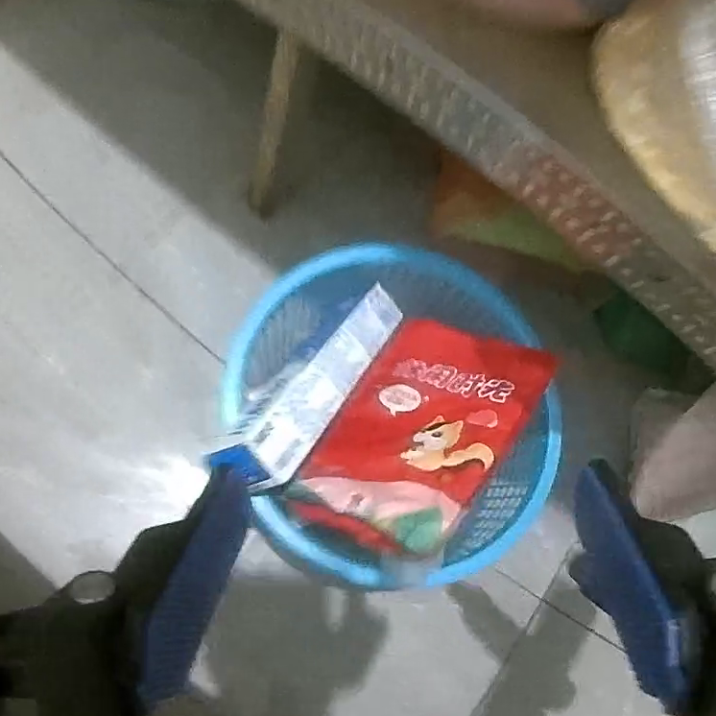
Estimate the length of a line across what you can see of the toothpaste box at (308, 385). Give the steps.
Actual size ≈ 4.5 cm
Edges: (285, 366), (339, 411)
Size in the image = √((339 − 285)² + (411 − 366)²) = 70 px
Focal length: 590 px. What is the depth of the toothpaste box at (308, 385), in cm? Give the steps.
Distance from the camera = focal length × actual size ÷ size in the image = 590 × 4.5 ÷ 70 = 37.9 cm
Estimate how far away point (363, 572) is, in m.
0.357
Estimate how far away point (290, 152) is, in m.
0.579
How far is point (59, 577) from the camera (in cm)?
46.0
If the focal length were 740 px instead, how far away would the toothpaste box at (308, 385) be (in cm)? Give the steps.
Distance from the camera = focal length × actual size ÷ size in the image = 740 × 4.5 ÷ 70 = 47.6 cm
